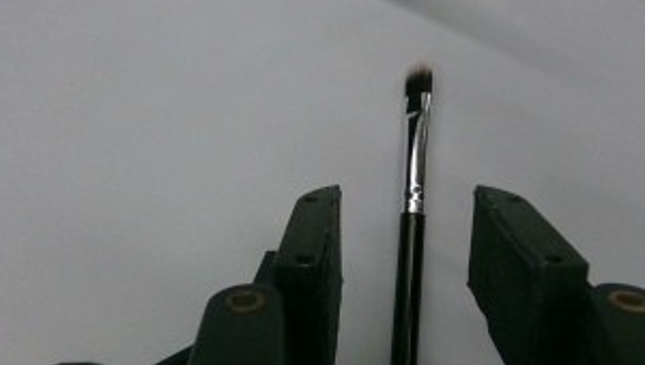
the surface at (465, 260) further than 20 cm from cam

no

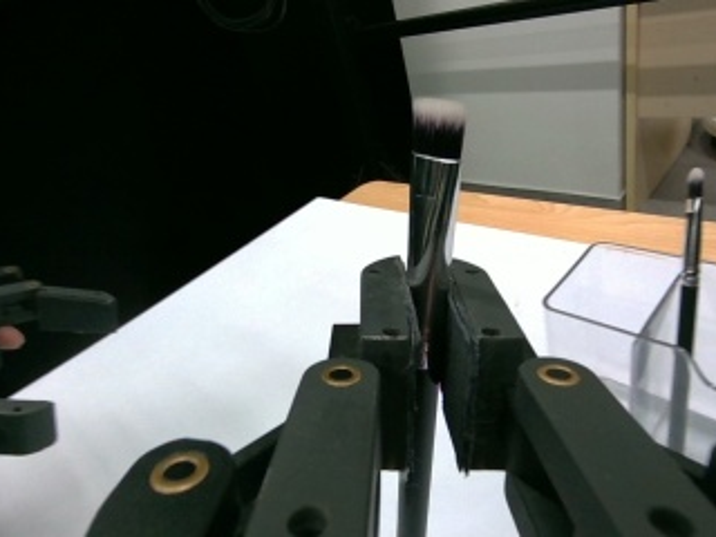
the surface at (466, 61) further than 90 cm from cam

yes

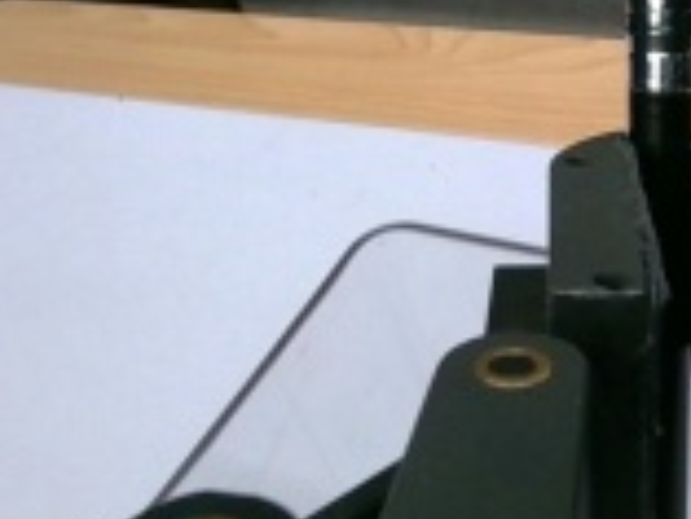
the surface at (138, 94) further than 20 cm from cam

yes

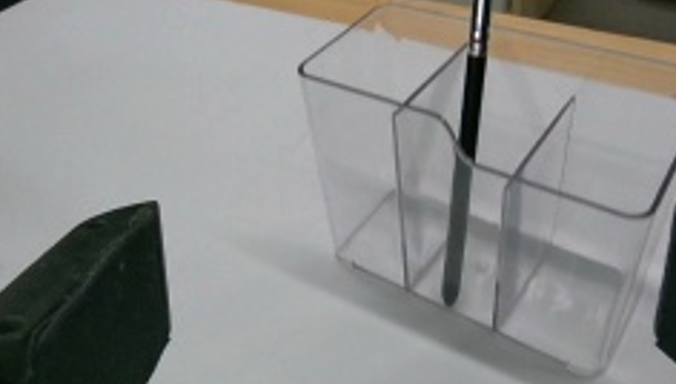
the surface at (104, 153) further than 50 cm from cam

no

